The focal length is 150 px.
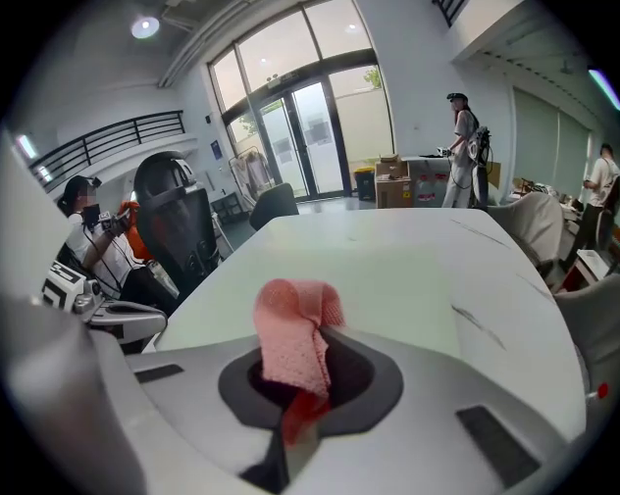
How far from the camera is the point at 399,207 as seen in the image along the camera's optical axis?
1.88 metres

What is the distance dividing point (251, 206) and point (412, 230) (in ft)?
12.99

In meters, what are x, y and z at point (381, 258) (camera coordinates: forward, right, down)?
(0.241, 0.123, 0.018)

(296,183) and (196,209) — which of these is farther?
(296,183)

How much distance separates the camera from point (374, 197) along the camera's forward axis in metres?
2.56

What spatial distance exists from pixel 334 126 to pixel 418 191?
6.341 ft

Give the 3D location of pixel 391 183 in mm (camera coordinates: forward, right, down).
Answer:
(1766, 1101, -873)

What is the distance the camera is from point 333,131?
240.9 cm

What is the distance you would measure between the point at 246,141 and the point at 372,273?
413.7 centimetres

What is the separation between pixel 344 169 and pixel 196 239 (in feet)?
9.53

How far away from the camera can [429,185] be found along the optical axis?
1678mm

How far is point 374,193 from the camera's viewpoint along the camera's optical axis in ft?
8.24

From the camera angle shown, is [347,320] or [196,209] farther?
[196,209]

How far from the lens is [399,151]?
2.02m

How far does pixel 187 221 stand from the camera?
570mm

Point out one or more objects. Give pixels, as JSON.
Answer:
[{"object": "pink cloth", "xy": [293, 329]}]

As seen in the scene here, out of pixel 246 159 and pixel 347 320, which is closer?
pixel 347 320

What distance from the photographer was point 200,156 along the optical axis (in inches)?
129.11
